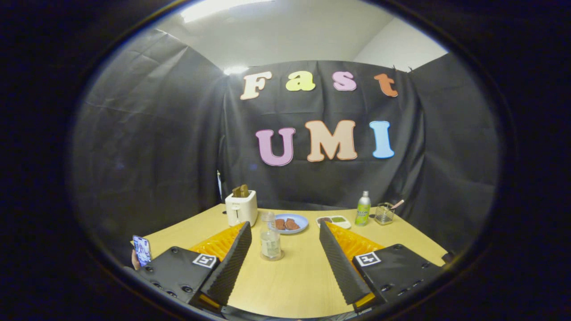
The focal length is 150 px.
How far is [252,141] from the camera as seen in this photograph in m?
1.145

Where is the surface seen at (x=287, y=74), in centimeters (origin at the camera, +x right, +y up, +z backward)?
(-2.2, 94.6, -107.3)

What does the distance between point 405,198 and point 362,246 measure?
39.38 inches

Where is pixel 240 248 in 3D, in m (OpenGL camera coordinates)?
(-0.041, -0.078, -0.098)

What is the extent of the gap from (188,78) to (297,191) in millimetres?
1385

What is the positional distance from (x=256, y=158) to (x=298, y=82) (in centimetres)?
81.2

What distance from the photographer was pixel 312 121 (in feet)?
3.305

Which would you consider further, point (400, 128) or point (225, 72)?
point (225, 72)

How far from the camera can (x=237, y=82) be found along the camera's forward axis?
1206mm

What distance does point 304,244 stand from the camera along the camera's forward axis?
1.597ft

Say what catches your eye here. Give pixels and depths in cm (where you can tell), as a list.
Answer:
- glass cup (384, 214)
- clear bottle (270, 242)
- green bottle (362, 208): 56.1 cm
- light wooden tabletop (294, 276)

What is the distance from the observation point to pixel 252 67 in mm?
1179

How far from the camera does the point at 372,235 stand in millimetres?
477

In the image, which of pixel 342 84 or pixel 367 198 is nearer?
pixel 367 198

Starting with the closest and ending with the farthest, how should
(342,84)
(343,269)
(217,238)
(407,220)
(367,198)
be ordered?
(343,269) → (217,238) → (367,198) → (407,220) → (342,84)

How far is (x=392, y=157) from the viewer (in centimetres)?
82.4

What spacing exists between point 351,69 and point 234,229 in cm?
143.7

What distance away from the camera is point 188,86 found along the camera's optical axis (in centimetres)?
76.0
